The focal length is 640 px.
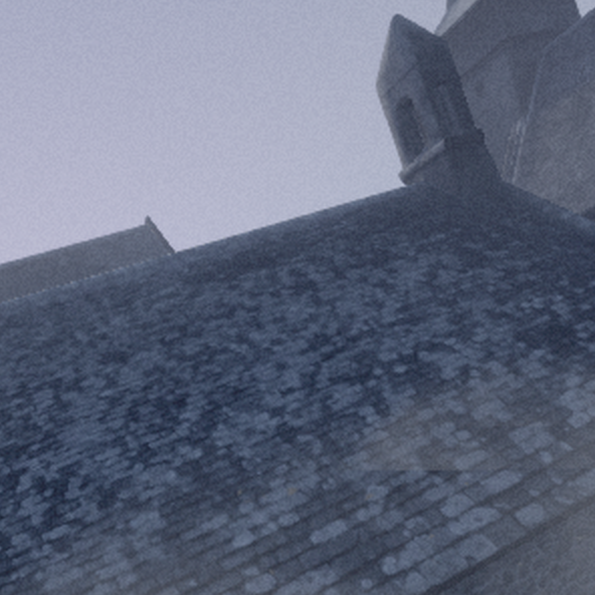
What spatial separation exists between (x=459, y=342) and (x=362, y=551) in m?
4.98

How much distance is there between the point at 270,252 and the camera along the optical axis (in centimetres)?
1450

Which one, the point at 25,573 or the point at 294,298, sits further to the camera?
the point at 294,298

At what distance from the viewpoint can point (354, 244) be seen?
1475 centimetres

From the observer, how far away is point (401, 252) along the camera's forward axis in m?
14.4

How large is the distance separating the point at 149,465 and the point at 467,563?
4.62 metres

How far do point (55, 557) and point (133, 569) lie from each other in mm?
1061

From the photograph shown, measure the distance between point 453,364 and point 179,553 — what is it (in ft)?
19.1

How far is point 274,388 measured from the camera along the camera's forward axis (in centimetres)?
1058

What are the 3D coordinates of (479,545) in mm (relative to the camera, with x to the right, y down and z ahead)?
(2383, 3266, 8060)

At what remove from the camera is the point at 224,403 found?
10251 mm

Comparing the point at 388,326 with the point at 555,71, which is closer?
the point at 388,326

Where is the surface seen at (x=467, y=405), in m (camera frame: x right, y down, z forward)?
(2.73, 1.80, 10.39)

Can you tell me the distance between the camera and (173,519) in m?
8.26

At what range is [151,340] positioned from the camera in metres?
11.7

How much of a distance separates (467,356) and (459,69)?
59.9ft

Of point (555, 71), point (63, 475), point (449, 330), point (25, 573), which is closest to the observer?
point (25, 573)

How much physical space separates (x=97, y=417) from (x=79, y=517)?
2.03 metres

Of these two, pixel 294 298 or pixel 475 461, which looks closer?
pixel 475 461

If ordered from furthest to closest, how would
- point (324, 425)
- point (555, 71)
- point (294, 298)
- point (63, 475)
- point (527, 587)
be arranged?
1. point (555, 71)
2. point (294, 298)
3. point (324, 425)
4. point (63, 475)
5. point (527, 587)

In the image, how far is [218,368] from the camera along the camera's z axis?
10981 millimetres

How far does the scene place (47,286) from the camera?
24232 mm

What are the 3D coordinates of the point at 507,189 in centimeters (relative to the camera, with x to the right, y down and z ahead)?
(506, -241, 1677)
